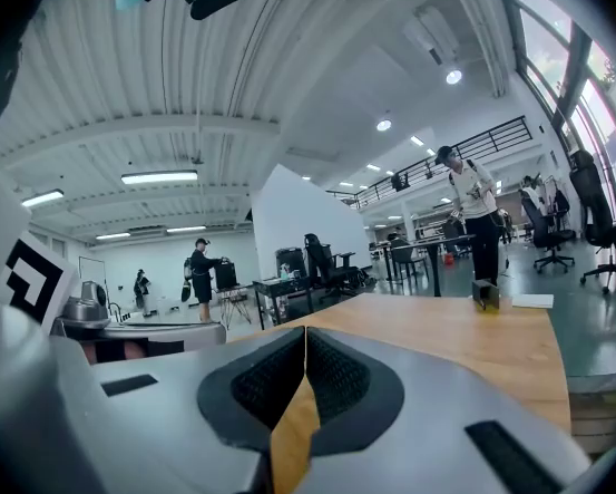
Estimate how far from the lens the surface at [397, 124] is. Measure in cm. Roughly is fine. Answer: The depth is 464 cm.
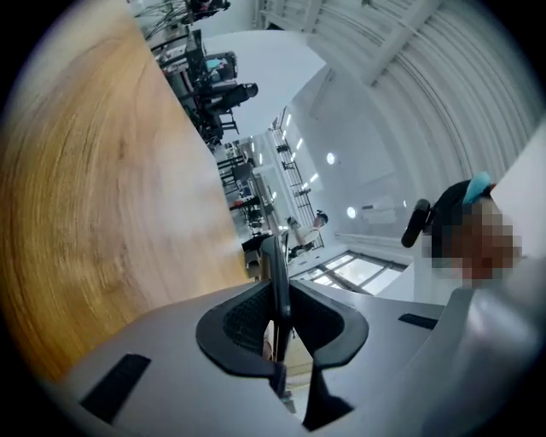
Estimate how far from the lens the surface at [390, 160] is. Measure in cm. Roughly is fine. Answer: The depth is 320 cm.
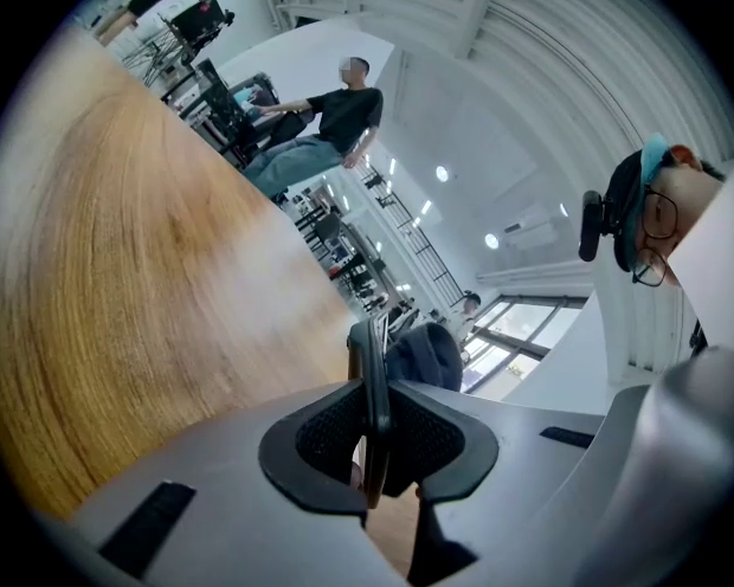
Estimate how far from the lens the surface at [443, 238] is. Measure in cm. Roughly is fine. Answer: The depth is 612 cm.
